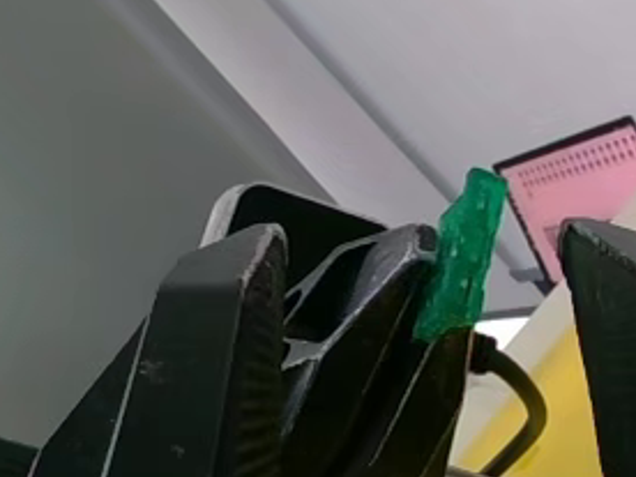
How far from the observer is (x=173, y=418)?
6.6 centimetres

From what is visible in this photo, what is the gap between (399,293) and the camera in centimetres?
10.6

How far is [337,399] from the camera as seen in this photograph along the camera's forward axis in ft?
0.367

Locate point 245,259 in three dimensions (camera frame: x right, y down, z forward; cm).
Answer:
(-0.7, 0.2, 8.7)

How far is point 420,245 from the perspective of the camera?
0.106 metres

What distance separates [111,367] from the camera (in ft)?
0.234

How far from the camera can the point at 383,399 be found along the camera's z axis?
110mm

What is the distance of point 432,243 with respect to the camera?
0.347 ft

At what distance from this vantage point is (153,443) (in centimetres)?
6.4

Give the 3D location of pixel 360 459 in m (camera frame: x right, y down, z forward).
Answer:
(0.005, 0.027, 0.113)

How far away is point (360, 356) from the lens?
11.0cm

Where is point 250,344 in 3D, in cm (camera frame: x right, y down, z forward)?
(-0.6, 0.9, 7.7)
